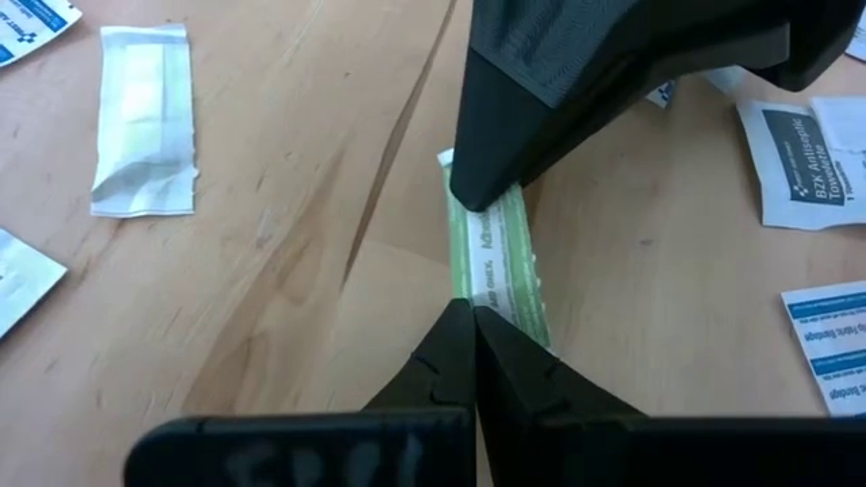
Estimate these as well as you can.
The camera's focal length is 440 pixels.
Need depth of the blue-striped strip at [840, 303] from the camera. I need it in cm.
13.0 centimeters.
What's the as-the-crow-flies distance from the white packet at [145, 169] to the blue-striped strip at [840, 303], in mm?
199 millimeters.
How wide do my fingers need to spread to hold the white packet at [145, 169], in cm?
2.3 centimeters.
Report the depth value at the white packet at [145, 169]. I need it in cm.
10.9 centimeters.
